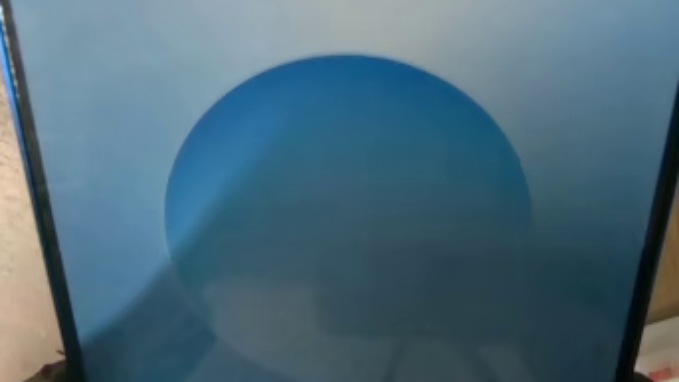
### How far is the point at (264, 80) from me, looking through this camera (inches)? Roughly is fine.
3 in

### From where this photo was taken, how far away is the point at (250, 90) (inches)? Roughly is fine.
3 in

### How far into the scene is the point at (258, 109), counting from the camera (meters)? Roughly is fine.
0.07 m

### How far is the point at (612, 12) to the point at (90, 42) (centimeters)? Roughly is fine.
6 cm

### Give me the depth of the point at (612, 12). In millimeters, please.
66 mm

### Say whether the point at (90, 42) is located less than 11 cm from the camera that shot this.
yes

